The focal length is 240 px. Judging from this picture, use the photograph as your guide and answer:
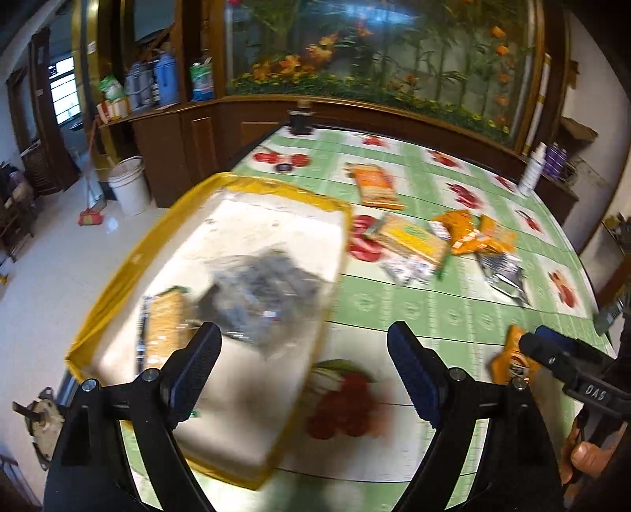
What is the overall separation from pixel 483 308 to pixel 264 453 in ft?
0.871

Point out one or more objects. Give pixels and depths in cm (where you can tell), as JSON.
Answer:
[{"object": "cracker packet", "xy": [166, 327], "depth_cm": 16.4}, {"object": "small dark lid", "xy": [284, 168], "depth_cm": 41.0}, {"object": "silver bag", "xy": [505, 276], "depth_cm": 22.6}, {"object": "orange packet", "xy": [375, 183], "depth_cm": 35.0}, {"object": "white bucket", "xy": [128, 185], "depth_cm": 135.8}, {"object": "white bottle", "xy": [532, 169]}]

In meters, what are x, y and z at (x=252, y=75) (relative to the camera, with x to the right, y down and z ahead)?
(-0.283, -1.023, 1.053)

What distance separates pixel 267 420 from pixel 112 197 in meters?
2.402

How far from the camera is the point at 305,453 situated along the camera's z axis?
13.4 cm

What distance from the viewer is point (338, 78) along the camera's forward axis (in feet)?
3.331

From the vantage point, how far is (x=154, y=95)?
3.526 ft

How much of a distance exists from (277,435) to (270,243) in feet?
0.647

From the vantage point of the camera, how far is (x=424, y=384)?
2.71 inches

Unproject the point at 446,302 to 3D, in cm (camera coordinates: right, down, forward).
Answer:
(15.4, 4.7, 22.8)

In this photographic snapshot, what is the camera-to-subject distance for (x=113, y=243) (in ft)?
4.329

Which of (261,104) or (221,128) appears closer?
(261,104)

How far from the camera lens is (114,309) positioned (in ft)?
0.568

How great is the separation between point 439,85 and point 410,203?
45.16 inches

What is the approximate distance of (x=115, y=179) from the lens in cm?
129.6

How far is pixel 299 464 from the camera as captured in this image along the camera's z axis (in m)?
0.127

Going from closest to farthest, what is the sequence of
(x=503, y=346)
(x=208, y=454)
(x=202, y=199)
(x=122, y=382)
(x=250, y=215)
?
1. (x=208, y=454)
2. (x=122, y=382)
3. (x=503, y=346)
4. (x=202, y=199)
5. (x=250, y=215)

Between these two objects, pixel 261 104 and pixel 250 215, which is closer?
pixel 250 215
